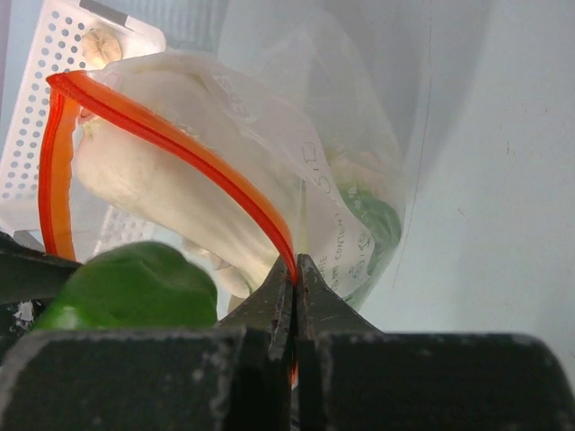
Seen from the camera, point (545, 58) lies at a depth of 29 cm.
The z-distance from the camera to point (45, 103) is 51 cm.
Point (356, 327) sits 8 cm from the camera.
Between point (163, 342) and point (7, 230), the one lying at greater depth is point (7, 230).
